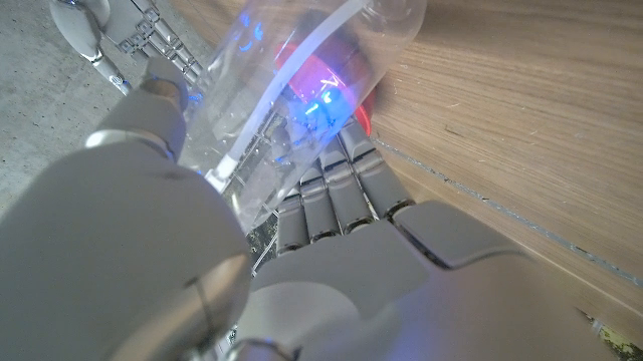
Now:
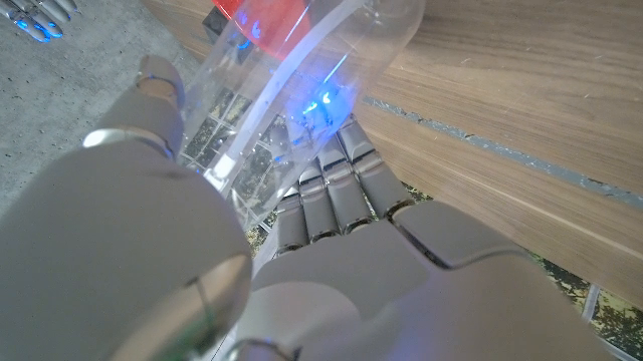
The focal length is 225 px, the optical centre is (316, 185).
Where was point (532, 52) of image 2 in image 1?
[527, 171]
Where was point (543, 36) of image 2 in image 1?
[532, 166]
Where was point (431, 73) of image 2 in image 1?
[456, 158]
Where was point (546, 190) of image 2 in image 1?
[547, 245]
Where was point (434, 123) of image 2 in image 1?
[457, 184]
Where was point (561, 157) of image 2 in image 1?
[554, 229]
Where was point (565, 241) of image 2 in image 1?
[567, 283]
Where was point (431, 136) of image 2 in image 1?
[454, 190]
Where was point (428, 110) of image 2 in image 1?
[452, 176]
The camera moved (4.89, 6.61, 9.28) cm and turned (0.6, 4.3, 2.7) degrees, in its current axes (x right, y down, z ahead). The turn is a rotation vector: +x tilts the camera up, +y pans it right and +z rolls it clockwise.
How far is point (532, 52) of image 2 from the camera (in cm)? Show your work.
Match in image 1: (527, 171)
Lens distortion: small, but non-square pixels can throw off triangulation
Depth by eye ≈ 16.1 cm
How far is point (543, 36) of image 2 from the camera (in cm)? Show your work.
Match in image 1: (532, 166)
Lens distortion: small, but non-square pixels can throw off triangulation
Depth by eye ≈ 14.9 cm
